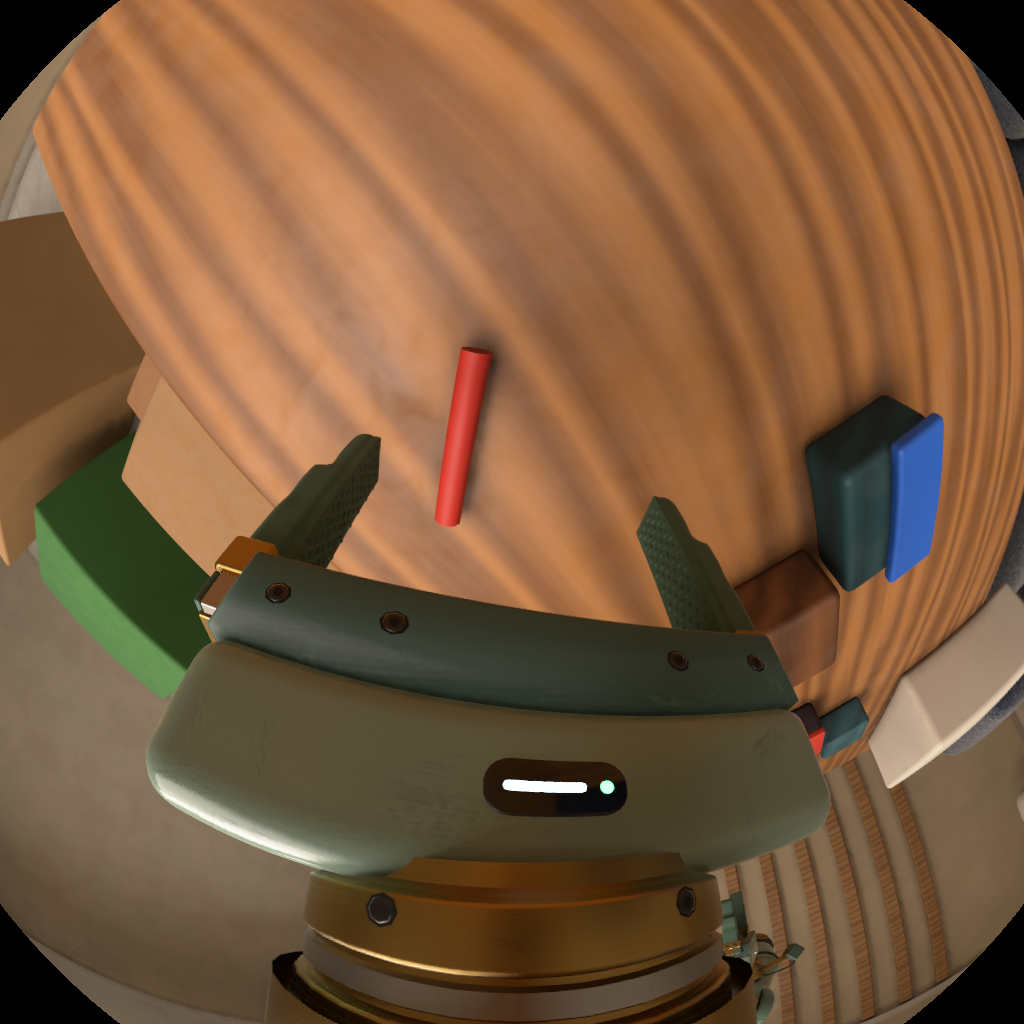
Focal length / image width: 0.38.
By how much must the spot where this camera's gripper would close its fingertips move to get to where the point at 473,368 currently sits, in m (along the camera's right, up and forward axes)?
(-0.020, 0.057, 0.020)

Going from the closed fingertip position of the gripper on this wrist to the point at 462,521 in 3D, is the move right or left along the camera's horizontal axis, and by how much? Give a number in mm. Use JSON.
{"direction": "left", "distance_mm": 33}

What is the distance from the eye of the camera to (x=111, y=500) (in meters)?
0.716

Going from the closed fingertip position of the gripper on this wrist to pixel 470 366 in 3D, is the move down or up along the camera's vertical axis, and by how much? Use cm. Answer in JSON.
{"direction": "up", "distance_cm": 5.8}

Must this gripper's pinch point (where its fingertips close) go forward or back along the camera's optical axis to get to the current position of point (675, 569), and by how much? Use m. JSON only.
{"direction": "back", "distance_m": 0.028}

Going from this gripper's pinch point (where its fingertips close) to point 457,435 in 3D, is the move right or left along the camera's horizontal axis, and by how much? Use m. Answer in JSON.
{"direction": "left", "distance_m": 0.029}

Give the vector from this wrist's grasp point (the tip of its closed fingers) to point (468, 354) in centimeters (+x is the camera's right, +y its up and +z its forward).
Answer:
(-2.2, 6.3, 1.7)

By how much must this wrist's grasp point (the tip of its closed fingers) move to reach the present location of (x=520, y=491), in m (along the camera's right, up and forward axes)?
(0.003, 0.002, 0.075)

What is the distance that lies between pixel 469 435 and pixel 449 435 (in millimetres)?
11

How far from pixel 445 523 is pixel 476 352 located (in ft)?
0.321

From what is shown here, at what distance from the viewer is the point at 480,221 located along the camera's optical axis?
0.147 m

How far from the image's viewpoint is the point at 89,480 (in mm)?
655

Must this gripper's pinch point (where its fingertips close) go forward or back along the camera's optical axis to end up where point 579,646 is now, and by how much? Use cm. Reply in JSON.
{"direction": "back", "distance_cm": 9.0}

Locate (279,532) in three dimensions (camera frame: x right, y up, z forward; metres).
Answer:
(-0.057, -0.005, 0.084)

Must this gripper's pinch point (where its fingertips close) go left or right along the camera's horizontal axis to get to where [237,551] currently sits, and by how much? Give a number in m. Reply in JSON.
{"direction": "left", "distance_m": 0.063}

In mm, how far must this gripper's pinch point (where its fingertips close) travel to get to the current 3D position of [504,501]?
79

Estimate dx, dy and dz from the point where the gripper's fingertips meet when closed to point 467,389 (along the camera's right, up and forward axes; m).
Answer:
(-0.023, 0.049, 0.026)

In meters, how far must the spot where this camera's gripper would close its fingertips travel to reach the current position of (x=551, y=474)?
0.072

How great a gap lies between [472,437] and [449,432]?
0.012m

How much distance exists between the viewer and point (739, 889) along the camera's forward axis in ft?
4.772
